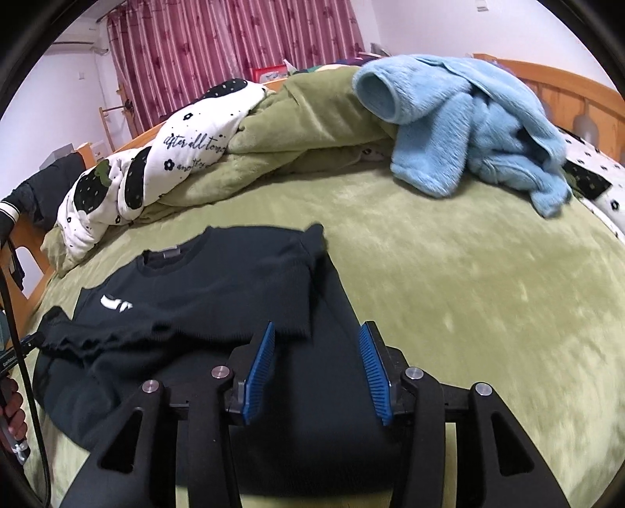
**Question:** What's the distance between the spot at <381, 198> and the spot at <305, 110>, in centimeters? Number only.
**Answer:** 23.8

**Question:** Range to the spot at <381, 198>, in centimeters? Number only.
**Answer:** 38.9

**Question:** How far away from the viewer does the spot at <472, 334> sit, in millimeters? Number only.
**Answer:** 180

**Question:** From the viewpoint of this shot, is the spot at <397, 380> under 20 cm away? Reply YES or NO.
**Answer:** YES

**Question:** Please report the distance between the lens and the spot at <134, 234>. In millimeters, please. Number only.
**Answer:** 524

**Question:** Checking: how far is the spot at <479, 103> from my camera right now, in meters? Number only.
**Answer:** 0.308

